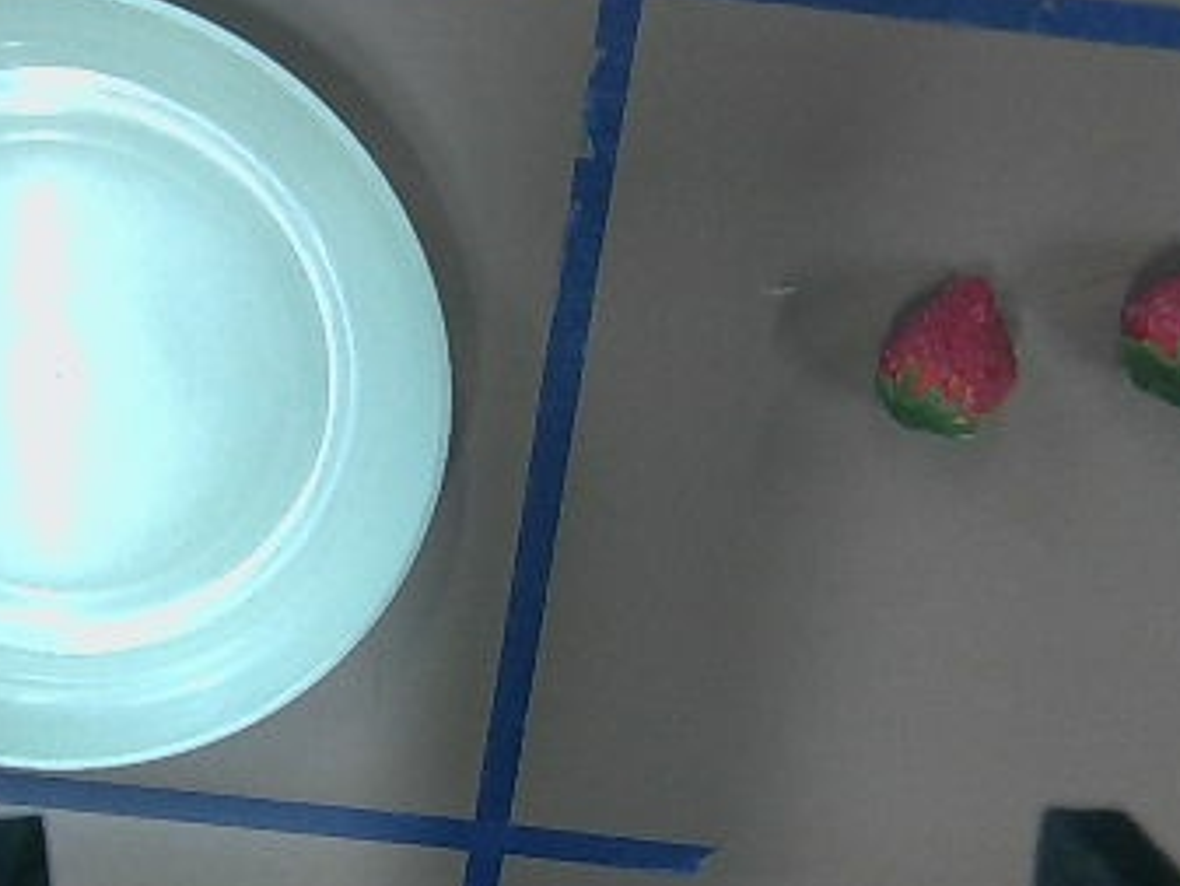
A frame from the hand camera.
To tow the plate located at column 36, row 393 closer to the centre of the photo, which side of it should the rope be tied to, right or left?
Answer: Right.
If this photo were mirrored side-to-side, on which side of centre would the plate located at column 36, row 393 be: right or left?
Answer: Right.
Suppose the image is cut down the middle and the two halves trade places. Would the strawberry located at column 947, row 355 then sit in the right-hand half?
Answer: No.
